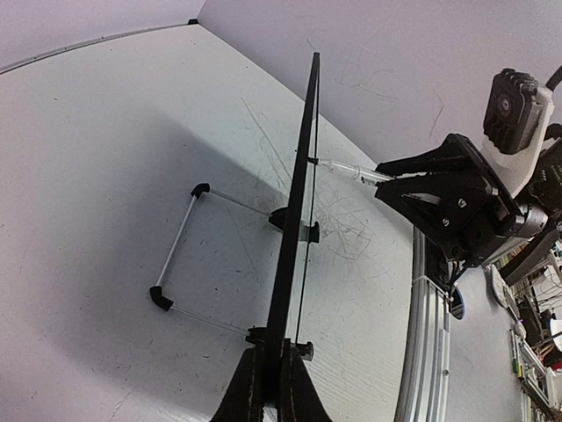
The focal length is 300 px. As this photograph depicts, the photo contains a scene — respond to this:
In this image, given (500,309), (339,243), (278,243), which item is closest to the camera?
(278,243)

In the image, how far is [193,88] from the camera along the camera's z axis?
477 mm

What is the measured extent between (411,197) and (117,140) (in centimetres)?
32.8

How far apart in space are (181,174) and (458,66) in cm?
59.4

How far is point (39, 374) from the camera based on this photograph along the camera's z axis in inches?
6.17

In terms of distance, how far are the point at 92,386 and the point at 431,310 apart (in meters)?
0.502

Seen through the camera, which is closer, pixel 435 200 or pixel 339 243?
pixel 435 200

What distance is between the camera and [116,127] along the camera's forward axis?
33.8cm

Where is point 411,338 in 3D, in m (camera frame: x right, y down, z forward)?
(0.213, 0.206, 0.398)

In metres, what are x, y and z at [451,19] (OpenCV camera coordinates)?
(0.372, -0.387, 0.463)

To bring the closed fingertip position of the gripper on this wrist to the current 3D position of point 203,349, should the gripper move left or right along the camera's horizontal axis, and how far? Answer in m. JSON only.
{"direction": "left", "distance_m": 0.065}

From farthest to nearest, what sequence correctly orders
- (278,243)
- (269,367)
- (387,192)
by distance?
(278,243), (387,192), (269,367)

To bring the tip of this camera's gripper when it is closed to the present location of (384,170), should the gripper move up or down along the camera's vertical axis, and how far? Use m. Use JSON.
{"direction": "up", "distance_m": 0.076}

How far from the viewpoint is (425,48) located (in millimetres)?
523

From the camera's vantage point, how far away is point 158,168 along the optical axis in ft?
1.116

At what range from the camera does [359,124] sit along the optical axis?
2.214 feet

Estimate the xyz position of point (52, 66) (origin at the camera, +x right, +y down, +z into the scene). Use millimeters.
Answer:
(-334, -210, 331)

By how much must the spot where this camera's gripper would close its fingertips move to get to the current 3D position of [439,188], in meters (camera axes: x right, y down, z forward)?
(0.112, -0.063, 0.088)

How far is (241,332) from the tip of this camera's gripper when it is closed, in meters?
0.201

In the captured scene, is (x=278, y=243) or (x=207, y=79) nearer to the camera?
(x=278, y=243)

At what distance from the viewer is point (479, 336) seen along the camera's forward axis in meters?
0.523

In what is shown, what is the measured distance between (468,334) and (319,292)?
0.413 meters

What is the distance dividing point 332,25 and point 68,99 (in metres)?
0.547

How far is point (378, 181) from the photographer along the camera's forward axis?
0.192m

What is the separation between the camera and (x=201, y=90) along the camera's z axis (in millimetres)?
486

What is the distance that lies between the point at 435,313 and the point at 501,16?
2.015 ft

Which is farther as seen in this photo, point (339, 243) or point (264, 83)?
point (264, 83)
